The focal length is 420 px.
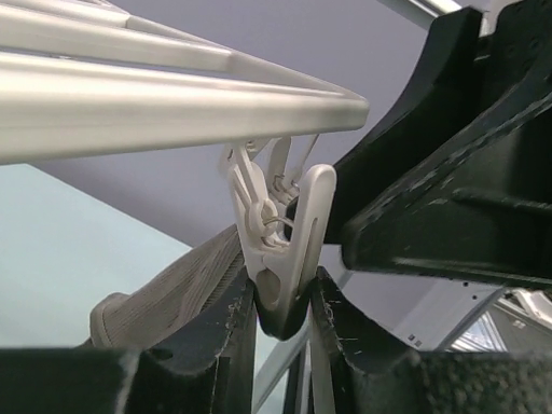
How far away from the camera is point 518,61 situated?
0.155m

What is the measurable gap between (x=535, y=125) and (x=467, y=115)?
3.8 centimetres

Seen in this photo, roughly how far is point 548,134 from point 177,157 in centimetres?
69.9

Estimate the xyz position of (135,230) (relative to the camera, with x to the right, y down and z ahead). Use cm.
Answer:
(-25.0, 4.0, 75.3)

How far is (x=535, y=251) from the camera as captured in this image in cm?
13.7

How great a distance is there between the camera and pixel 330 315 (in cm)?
9.6

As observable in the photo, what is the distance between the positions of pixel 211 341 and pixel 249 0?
0.656 metres

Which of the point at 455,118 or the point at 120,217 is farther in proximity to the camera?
the point at 120,217

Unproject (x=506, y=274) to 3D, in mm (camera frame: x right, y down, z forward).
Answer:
(76, 22, 135)

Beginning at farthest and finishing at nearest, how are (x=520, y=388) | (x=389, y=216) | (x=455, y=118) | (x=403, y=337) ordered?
(x=403, y=337), (x=455, y=118), (x=389, y=216), (x=520, y=388)

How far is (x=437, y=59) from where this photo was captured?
166 millimetres

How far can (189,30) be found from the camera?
2.214 feet

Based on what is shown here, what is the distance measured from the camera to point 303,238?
0.397 ft

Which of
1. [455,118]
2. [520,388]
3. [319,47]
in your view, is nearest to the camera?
[520,388]

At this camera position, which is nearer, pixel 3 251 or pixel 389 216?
pixel 389 216

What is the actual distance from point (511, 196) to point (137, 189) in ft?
2.489

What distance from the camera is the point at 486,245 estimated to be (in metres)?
0.131

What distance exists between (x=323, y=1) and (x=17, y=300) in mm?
586

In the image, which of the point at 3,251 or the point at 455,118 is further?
the point at 3,251

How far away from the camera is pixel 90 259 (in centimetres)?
64.5

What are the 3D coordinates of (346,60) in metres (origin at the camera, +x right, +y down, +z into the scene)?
(0.110, -0.228, 0.659)

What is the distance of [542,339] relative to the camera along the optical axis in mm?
1265

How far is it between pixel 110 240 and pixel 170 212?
0.486ft
